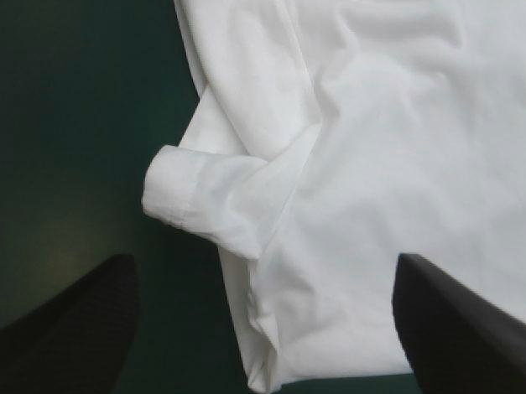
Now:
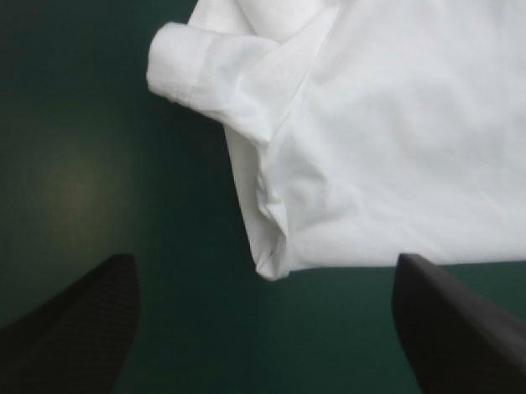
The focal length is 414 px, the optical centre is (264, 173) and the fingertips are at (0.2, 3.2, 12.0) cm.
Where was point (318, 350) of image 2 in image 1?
out of view
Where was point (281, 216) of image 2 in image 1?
[272, 329]
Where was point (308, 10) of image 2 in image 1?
[293, 128]
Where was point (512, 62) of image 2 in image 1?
[485, 169]
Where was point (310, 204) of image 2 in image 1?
[300, 315]
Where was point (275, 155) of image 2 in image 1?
[264, 270]
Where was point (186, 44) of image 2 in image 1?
[179, 170]
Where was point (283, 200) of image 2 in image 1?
[273, 313]
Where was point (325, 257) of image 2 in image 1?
[316, 369]
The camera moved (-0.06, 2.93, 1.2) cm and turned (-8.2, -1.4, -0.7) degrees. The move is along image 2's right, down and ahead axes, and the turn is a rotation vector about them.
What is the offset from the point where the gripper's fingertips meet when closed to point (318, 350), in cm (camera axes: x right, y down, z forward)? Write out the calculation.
Match in image 1: out of view, so can't triangulate
Depth: about 25.4 cm
Right of the camera = (x - centre x) * depth / focal length = (318 - 264) * 25.4 / 414 = 3.3 cm
Down from the camera = (y - centre y) * depth / focal length = (350 - 173) * 25.4 / 414 = 10.9 cm
From the fingertips = (right, down, depth) - fingertips = (3.3, 10.9, 25.4) - (0.2, 3.2, 12.0) = (3.1, 7.7, 13.4) cm
Is that point where the fingertips would close? no
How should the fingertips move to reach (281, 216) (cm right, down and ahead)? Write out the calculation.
Match in image 1: (272, 329)
Lens distortion: small
Without the rotation = (272, 329) rotated by (8.2, 1.4, 0.7) degrees = (280, 265)
Disparity in y = 265 - 216 = 49 px
Pixels from centre = 265 - 173 = 92 px
Depth = (focal length * move down - pixels from centre * move ahead) / disparity = (414 * 2.93 - 92 * 1.2) / 49 = (1213.02 - 110.4) / 49 = 1102.62 / 49 = 22.5 cm
Right of the camera = (x - centre x) * depth / focal length = (281 - 264) * 22.5 / 414 = 0.9 cm
Down from the camera = (y - centre y) * depth / focal length = (216 - 173) * 22.5 / 414 = 2.3 cm
From the fingertips = (right, down, depth) - fingertips = (0.9, 2.3, 22.5) - (0.2, 3.2, 12.0) = (0.7, -0.9, 10.5) cm
Is that point where the fingertips would close? no
